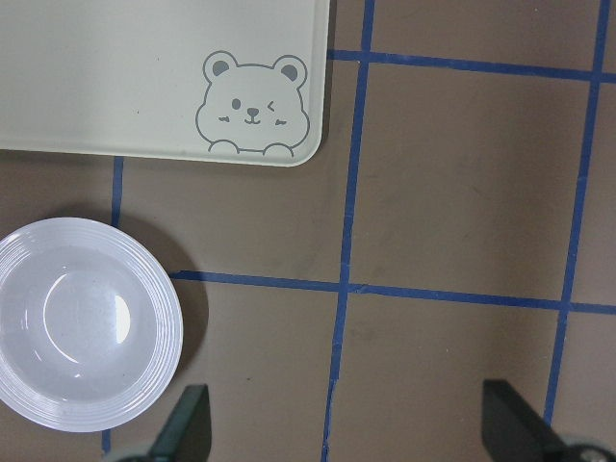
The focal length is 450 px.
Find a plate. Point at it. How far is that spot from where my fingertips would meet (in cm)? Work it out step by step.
Where the fingertips would meet: pixel (342, 392), depth ~ 16.0 cm
Plate: pixel (87, 337), depth ~ 47.5 cm
Ahead = object depth - fingertip depth = 47.5 - 16.0 = 31.5 cm
Right of the fingertips ~ -24.8 cm
Down from the fingertips ~ 5.5 cm
Distance = sqrt(ahead**2 + right**2 + down**2) = sqrt(31.5**2 + (-24.8)**2 + 5.5**2) = 40.5 cm
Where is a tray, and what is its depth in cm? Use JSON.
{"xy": [144, 67], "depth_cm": 44.9}
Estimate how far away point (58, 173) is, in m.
0.463
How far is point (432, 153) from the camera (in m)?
0.460
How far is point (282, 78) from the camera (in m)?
0.450
